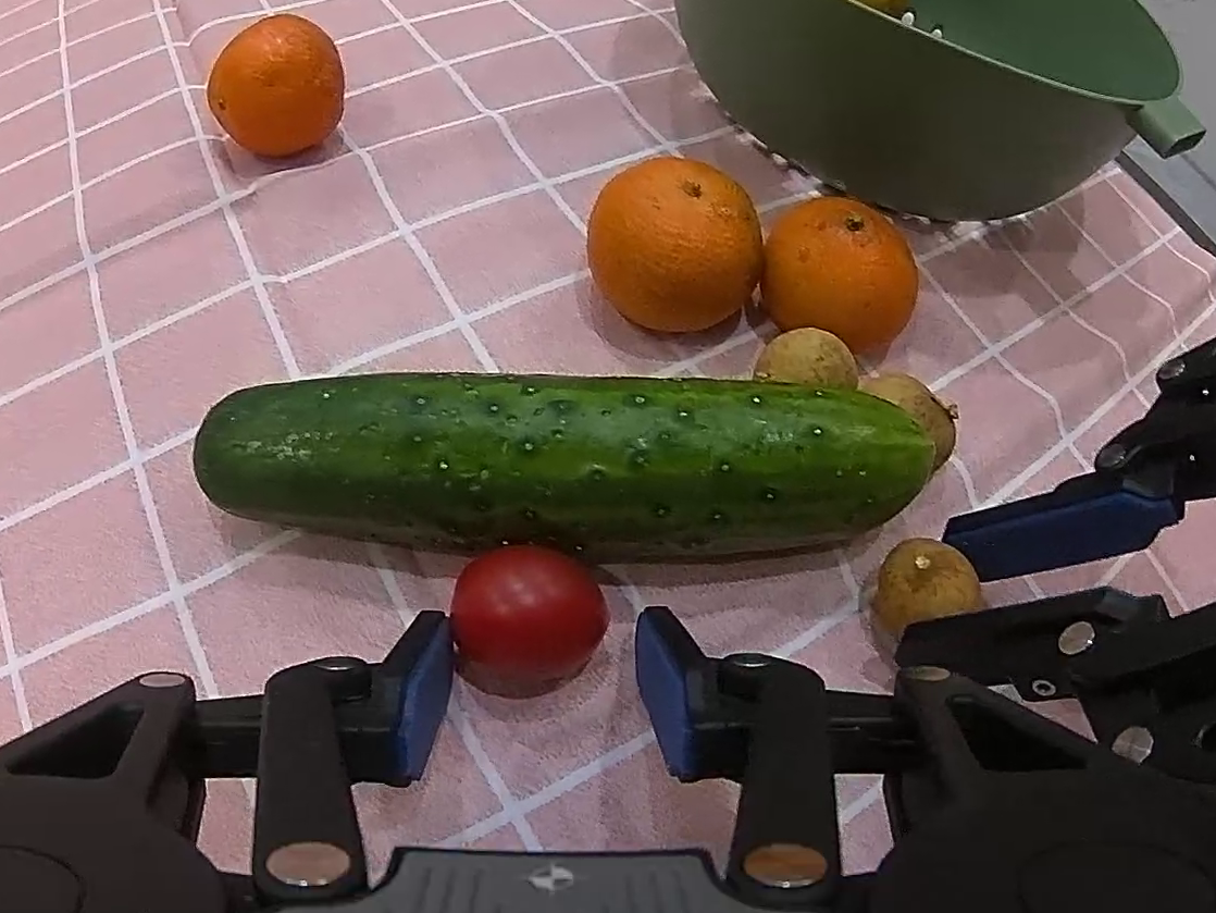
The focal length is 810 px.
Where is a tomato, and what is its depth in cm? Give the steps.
Location: (531, 607)
Opposite edges: (513, 545), (545, 690)
Span in the image = √((545 − 513)² + (690 − 545)²) = 148 px
True span ≈ 3.0 cm
Distance = focal length × true span ÷ span in the image = 810 × 3.0 ÷ 148 = 16.4 cm
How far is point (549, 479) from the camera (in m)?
0.155
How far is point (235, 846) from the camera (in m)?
0.141
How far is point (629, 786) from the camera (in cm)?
15.5
